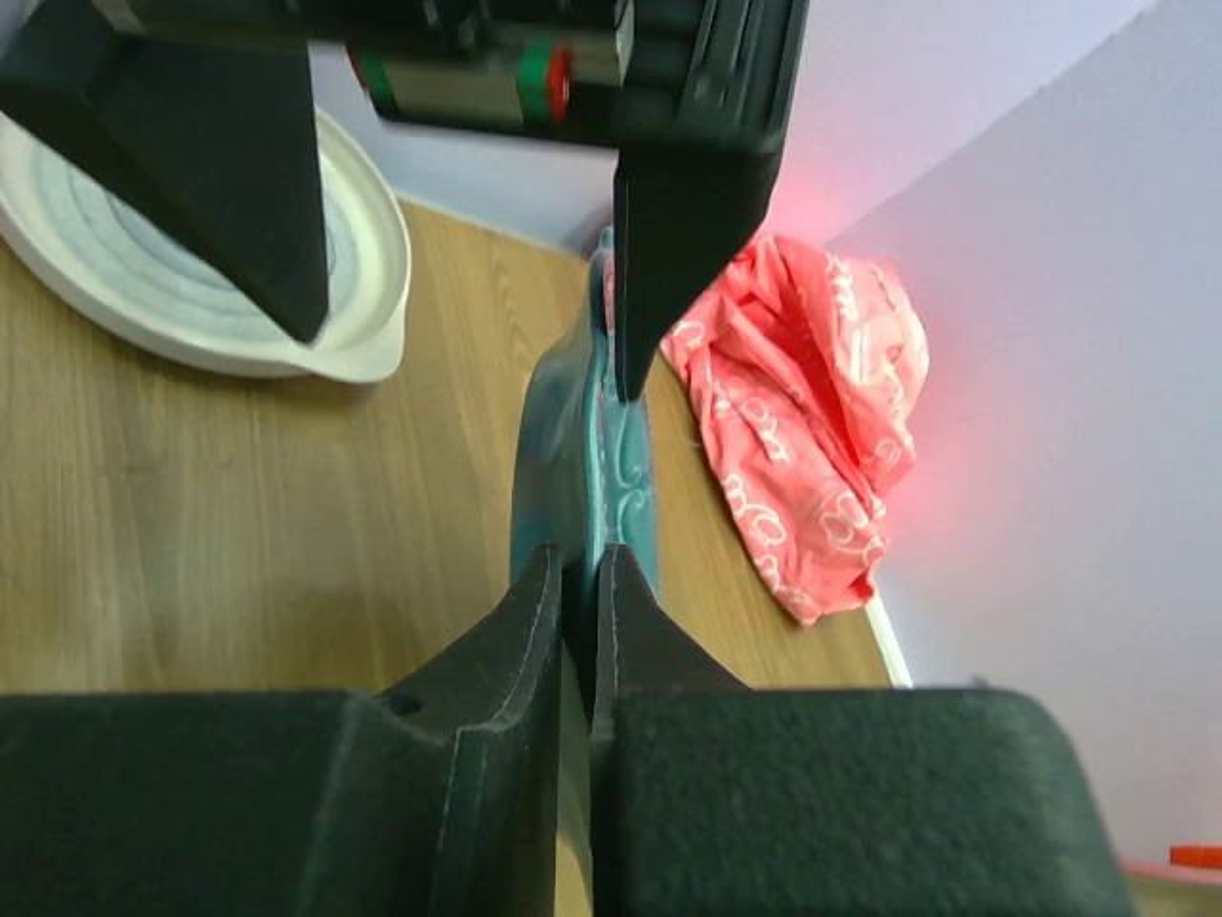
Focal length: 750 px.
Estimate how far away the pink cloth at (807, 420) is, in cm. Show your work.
Physical size ~ 18.1 cm
Opposite edges: (711, 461), (924, 373)
Apparent size = sqrt((924 - 711)**2 + (461 - 373)**2) = 230 px
Distance from the camera = focal length * physical size / apparent size = 750 * 18.1 / 230 = 59.0 cm
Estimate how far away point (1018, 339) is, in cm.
59.7
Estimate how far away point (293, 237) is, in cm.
17.1
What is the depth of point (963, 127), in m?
0.614
